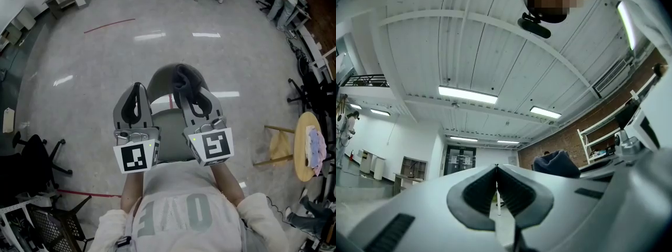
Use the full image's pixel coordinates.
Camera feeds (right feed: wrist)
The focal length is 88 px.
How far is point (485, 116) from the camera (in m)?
3.043
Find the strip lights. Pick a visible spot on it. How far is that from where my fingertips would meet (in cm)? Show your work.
Where the fingertips would meet: at (500, 160), depth ≈ 11.0 cm
Strip lights: at (466, 94), depth ≈ 162.8 cm
Forward = object depth − fingertip depth = 162.8 − 11.0 = 151.8 cm
Right of the fingertips ≈ -54.4 cm
Down from the fingertips ≈ -56.0 cm
Total distance = √(forward² + right² + down²) = √(151.8² + (-54.4)² + (-56.0)²) = 170.7 cm
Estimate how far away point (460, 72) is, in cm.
161.3
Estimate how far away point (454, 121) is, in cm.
324.6
